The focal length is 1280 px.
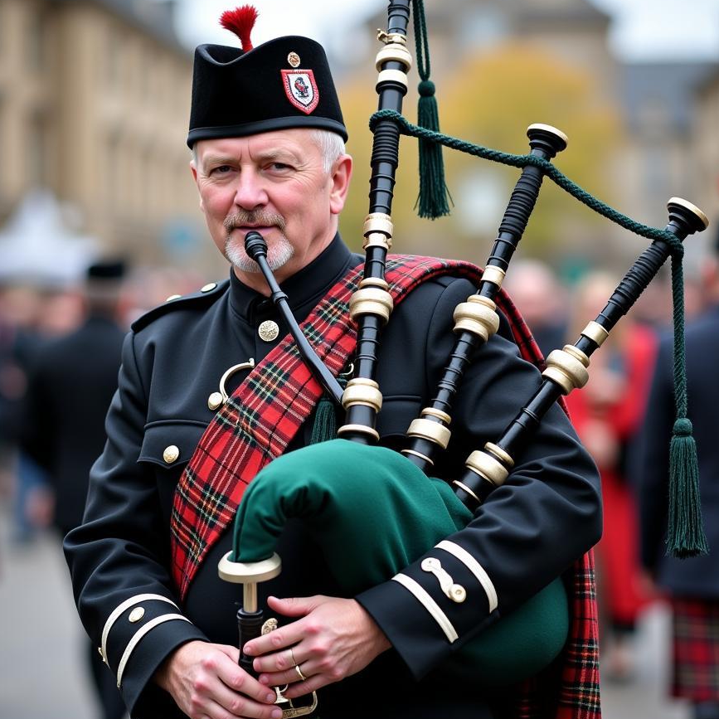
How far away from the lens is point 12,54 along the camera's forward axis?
114ft

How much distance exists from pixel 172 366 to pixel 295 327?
1.09 ft

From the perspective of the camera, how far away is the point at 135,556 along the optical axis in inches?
93.9

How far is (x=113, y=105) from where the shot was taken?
39270mm

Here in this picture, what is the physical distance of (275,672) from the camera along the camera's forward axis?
2.03 meters

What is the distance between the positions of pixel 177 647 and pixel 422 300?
77cm

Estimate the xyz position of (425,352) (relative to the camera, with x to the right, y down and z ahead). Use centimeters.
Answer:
(12, -1, 234)

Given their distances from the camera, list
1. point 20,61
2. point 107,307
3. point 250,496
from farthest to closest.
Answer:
point 20,61 > point 107,307 > point 250,496

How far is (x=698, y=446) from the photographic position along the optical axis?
4.32 metres

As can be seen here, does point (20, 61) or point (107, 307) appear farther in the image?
point (20, 61)

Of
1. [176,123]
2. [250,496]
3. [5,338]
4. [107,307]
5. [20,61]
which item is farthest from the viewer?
[176,123]

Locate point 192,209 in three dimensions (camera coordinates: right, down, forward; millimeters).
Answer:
(-6214, -5594, 47794)

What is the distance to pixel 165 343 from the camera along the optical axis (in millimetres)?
2578

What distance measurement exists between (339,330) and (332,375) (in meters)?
0.12

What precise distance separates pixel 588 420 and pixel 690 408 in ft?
7.92

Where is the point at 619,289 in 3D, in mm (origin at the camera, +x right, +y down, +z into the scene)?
(479, -128, 2356)

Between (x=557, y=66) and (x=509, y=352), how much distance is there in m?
44.1

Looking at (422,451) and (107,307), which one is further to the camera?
(107,307)

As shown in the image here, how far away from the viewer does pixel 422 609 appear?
2065mm

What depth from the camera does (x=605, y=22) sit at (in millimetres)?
54773

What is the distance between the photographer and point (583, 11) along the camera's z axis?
55.0m

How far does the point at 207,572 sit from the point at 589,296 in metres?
4.60

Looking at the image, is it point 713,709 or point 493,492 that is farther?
point 713,709
